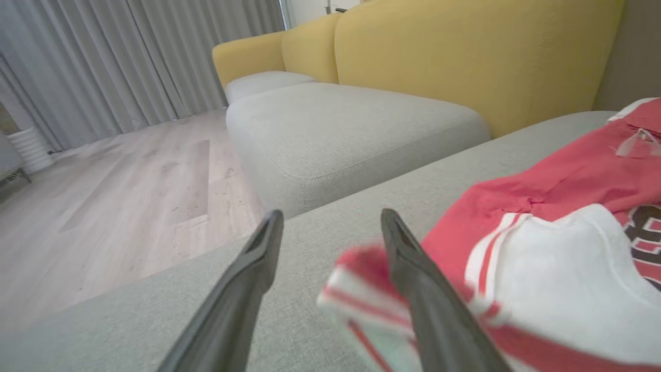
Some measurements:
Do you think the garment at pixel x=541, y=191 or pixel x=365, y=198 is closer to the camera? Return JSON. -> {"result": "garment at pixel x=541, y=191"}
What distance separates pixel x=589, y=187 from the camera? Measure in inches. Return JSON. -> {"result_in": 8.4}
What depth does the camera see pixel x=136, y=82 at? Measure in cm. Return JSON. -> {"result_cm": 268.3}
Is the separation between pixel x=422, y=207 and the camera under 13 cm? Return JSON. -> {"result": false}
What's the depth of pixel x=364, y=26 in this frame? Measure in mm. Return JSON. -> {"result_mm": 1057}
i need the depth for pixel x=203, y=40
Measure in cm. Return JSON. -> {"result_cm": 274.9}
